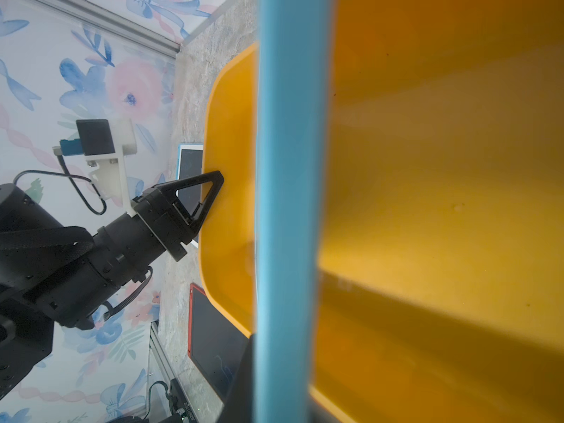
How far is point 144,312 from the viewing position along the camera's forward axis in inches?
27.88

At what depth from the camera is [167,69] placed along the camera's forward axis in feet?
2.017

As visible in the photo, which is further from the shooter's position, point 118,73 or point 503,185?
point 118,73

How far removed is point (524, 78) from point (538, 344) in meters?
0.126

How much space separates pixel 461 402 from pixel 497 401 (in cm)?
1.7

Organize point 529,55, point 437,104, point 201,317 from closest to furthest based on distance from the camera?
point 529,55, point 437,104, point 201,317

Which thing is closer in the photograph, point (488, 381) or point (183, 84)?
point (488, 381)

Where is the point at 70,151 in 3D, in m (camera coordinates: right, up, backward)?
(-0.203, 0.054, -0.218)

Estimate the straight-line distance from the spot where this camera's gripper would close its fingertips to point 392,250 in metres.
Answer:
0.119

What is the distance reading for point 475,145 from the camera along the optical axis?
14.4 centimetres

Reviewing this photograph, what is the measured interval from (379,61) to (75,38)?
658mm

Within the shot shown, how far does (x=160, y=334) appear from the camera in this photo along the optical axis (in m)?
0.650

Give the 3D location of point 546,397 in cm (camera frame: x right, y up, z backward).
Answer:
(13.1, -8.5, -12.4)

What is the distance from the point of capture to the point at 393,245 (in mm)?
176

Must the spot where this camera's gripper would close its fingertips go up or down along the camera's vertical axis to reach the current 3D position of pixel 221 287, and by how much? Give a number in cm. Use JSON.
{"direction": "down", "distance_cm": 3.7}

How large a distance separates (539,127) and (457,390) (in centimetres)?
13.8

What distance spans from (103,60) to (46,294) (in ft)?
1.819

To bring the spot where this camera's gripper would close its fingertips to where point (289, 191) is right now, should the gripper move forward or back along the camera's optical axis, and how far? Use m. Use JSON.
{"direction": "back", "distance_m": 0.048}

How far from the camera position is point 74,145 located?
219 mm

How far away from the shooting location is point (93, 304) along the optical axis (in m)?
0.220

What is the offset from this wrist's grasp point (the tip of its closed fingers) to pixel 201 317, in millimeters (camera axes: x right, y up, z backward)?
(-152, -137, -352)

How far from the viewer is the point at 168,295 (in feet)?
1.969

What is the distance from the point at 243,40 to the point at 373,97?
0.260 metres

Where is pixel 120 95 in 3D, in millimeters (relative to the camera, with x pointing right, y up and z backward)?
(-396, 265, -561)

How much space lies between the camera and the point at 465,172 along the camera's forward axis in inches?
5.79

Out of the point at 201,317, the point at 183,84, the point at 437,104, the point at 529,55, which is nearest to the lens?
the point at 529,55

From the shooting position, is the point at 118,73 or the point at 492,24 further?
the point at 118,73
